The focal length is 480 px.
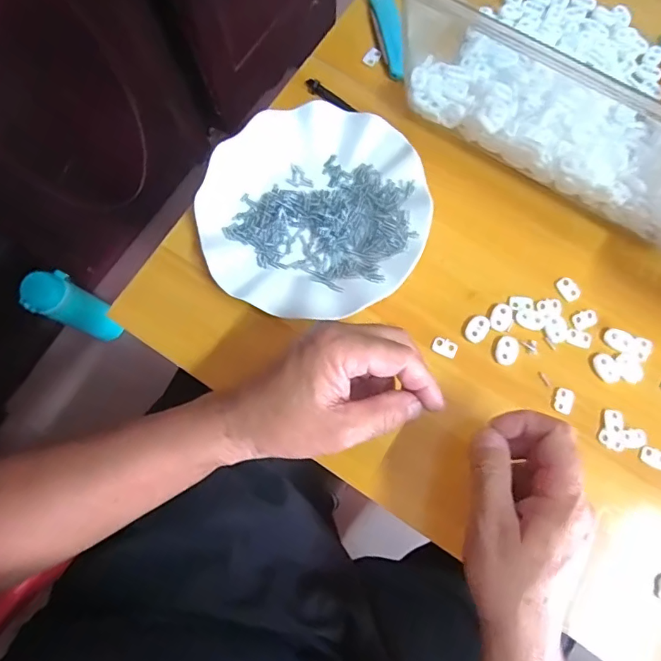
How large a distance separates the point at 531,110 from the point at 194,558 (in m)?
0.461

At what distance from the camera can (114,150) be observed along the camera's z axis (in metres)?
0.856

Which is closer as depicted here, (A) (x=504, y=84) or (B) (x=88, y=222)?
(A) (x=504, y=84)

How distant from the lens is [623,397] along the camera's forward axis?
1.230 ft

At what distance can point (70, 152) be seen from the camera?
775 millimetres

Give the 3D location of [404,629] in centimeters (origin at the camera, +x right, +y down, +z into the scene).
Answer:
(6.5, 26.5, 42.8)

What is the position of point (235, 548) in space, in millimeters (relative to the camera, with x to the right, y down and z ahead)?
(-81, 184, 408)

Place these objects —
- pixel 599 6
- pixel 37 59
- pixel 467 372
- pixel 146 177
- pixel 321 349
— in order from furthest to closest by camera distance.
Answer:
pixel 146 177 > pixel 37 59 > pixel 599 6 > pixel 467 372 > pixel 321 349

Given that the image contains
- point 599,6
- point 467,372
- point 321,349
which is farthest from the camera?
point 599,6

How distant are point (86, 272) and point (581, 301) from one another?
2.548ft

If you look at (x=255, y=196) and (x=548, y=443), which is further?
(x=255, y=196)

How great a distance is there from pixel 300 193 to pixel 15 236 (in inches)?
22.47

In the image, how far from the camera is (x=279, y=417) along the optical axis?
11.03 inches

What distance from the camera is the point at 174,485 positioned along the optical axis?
1.022ft

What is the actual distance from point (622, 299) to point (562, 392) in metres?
0.094

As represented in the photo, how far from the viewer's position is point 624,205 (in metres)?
0.366

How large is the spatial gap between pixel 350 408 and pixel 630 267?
278mm

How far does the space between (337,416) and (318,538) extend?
21.0 centimetres

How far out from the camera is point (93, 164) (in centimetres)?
83.0

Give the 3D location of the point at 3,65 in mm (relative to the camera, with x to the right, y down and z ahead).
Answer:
(-410, -332, 604)

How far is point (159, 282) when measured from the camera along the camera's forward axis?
0.391 meters

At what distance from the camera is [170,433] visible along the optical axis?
29.9cm

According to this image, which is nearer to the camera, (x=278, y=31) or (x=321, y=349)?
(x=321, y=349)
